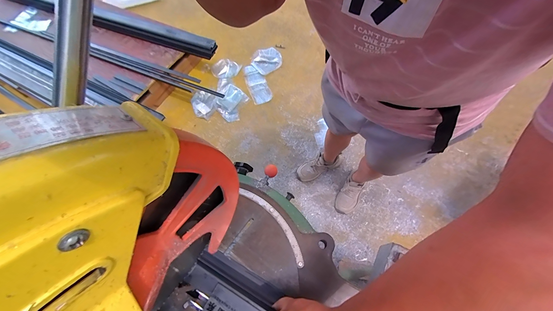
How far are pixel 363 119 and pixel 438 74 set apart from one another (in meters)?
0.34

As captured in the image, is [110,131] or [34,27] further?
[34,27]

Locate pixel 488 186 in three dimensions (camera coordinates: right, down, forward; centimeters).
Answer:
(111.8, 16.3, 123.8)

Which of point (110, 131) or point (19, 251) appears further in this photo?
point (110, 131)

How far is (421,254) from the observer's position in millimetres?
216

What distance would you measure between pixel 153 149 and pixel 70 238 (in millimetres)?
53

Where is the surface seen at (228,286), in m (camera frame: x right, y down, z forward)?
(-0.067, 0.182, 0.327)

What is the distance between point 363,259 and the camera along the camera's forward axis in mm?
1130

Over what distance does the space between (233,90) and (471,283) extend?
1572 millimetres

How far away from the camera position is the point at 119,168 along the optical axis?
0.374ft

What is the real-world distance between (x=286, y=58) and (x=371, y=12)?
158.8 cm

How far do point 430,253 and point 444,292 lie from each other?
0.03 metres

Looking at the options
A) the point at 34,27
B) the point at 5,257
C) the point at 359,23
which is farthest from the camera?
the point at 34,27

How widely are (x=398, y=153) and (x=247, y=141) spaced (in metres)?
0.96

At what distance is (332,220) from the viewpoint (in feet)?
4.03

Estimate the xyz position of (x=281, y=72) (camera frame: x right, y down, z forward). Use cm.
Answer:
(3.7, -60.1, 169.1)

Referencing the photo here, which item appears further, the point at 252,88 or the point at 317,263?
the point at 252,88

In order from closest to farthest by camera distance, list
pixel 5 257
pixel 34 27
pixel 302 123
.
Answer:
pixel 5 257 < pixel 302 123 < pixel 34 27

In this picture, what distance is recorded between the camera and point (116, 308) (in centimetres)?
15.6

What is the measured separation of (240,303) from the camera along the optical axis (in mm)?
315

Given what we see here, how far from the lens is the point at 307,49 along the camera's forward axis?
5.783ft

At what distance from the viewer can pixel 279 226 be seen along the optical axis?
1.517 feet

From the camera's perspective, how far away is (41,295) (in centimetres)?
10.7
